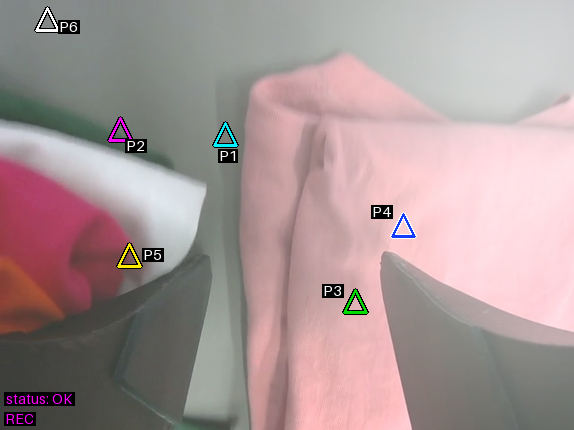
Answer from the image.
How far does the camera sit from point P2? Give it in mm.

120

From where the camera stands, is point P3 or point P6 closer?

point P6

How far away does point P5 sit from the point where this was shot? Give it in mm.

92

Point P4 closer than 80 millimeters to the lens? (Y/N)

N

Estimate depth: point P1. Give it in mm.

138

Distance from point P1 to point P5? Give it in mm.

64

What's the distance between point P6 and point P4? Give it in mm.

144

